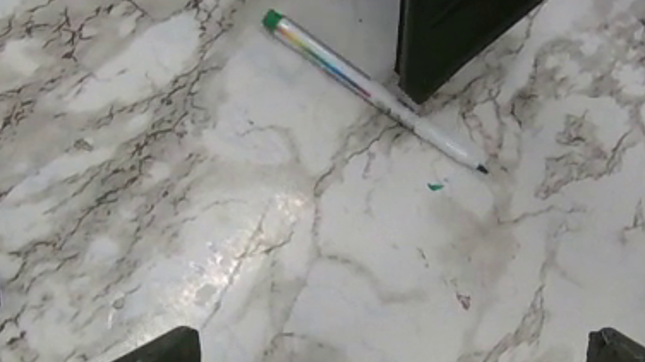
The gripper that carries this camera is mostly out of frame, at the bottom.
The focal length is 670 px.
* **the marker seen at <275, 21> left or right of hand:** left
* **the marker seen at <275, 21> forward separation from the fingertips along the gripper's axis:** 22.5 cm
